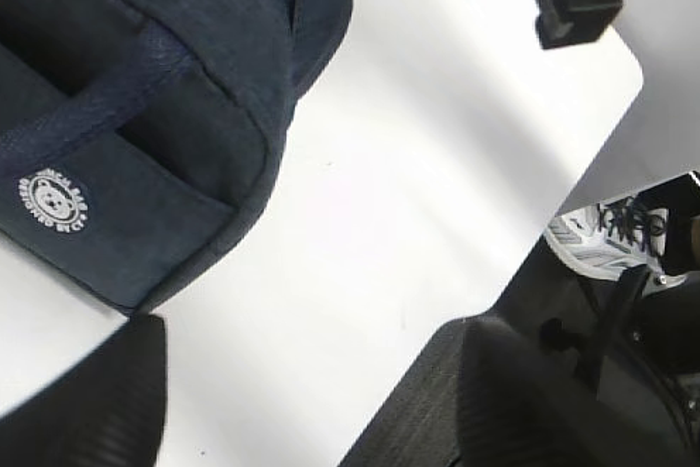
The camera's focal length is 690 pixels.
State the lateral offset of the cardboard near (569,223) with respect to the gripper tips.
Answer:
I can't spot any cardboard.
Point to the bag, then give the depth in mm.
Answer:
(107,37), 223 millimeters
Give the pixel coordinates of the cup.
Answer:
I can't spot any cup.
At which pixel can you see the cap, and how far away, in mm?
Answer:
The camera can't see the cap from here.
